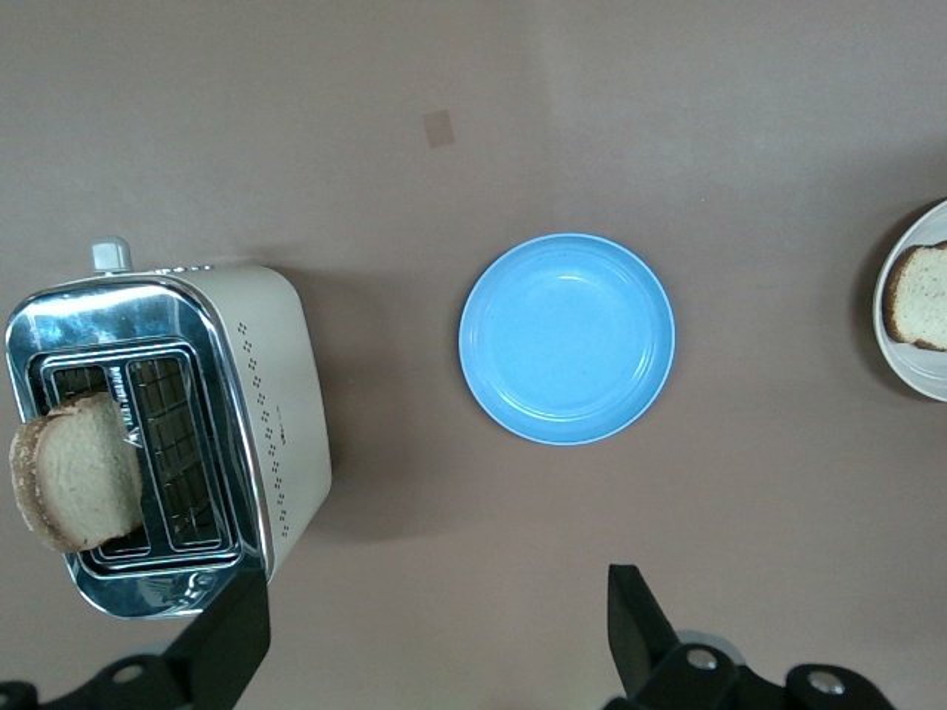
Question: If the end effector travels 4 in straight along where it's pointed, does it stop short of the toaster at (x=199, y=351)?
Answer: Yes

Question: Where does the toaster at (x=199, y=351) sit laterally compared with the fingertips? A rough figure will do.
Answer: 7 in left

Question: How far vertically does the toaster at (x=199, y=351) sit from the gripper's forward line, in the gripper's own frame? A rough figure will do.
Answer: 2 in up

